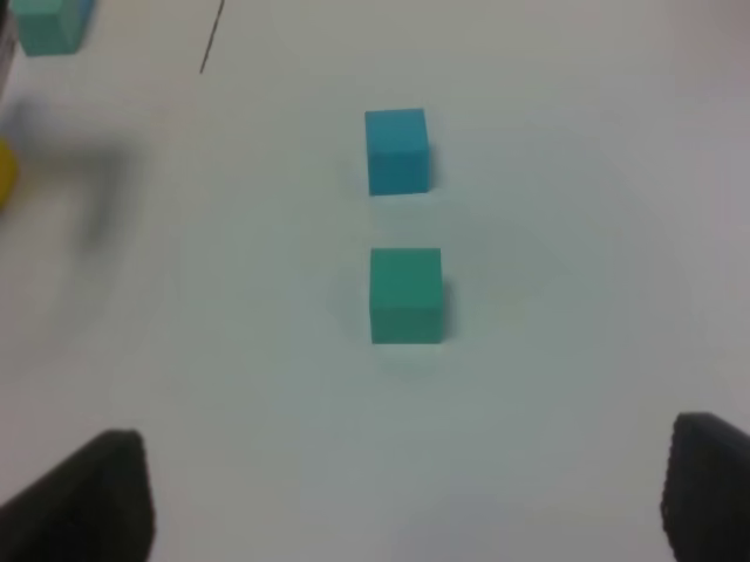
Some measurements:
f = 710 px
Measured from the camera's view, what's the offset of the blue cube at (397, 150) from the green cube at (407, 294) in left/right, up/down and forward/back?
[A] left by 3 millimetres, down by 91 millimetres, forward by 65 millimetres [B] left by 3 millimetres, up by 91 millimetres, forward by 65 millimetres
[B] left by 3 millimetres, up by 91 millimetres, forward by 65 millimetres
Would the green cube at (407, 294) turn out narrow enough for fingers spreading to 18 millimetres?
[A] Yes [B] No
[B] No
